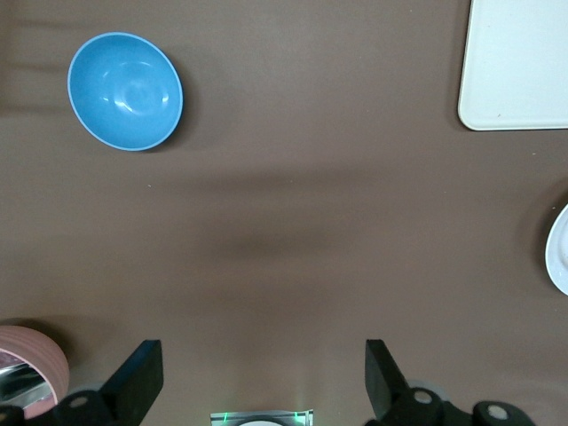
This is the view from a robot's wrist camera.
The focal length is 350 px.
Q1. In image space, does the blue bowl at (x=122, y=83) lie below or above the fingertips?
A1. above

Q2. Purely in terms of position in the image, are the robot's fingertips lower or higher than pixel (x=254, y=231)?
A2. lower

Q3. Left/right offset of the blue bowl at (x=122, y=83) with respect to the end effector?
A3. 20.3 centimetres left

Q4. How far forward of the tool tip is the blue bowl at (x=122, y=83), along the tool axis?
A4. 29.8 centimetres

